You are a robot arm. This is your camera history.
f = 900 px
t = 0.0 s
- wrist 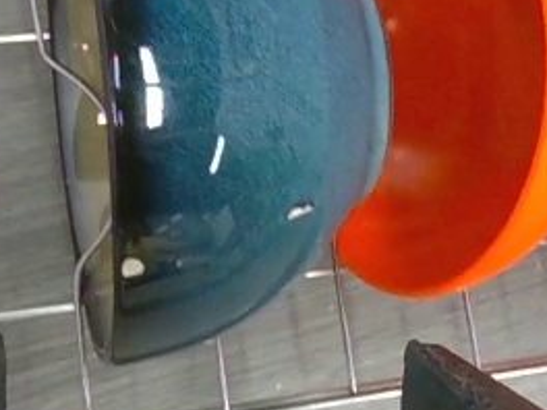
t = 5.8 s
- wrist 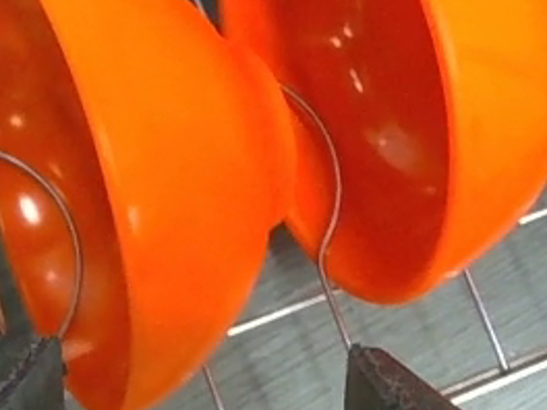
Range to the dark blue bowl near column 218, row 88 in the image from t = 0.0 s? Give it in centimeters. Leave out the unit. 16.3
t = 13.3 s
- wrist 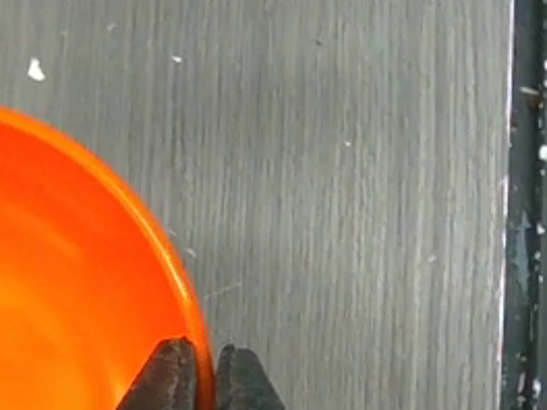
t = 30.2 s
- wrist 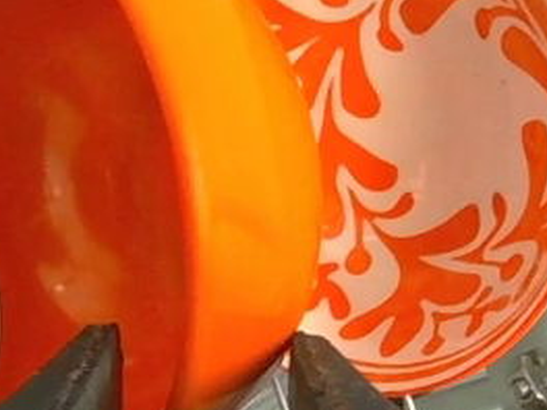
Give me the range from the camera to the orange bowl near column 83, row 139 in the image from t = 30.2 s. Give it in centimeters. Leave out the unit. 18.0
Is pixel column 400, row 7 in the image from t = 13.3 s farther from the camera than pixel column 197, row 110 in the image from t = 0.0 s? Yes.
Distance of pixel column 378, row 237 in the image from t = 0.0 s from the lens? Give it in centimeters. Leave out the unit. 25.7
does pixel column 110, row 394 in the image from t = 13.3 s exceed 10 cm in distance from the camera Yes.
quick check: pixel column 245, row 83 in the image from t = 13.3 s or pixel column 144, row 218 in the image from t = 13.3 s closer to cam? pixel column 144, row 218 in the image from t = 13.3 s
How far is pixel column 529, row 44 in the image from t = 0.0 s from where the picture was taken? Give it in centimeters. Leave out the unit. 22.1
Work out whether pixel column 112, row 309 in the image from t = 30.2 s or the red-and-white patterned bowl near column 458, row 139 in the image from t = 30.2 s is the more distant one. red-and-white patterned bowl near column 458, row 139 in the image from t = 30.2 s
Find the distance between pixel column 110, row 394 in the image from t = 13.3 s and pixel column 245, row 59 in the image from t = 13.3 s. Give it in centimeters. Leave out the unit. 20.0
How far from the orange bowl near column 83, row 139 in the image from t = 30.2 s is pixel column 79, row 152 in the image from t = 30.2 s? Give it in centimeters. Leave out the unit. 0.3
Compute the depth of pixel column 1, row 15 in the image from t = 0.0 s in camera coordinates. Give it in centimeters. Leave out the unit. 31.1
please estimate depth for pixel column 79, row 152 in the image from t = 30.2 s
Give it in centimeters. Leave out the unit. 18.1
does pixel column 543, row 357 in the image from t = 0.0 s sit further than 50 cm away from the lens No.
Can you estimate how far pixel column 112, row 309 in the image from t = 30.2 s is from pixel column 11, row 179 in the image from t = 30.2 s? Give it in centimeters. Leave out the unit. 3.7
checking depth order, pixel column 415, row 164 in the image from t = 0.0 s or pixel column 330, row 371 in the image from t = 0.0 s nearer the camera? pixel column 415, row 164 in the image from t = 0.0 s
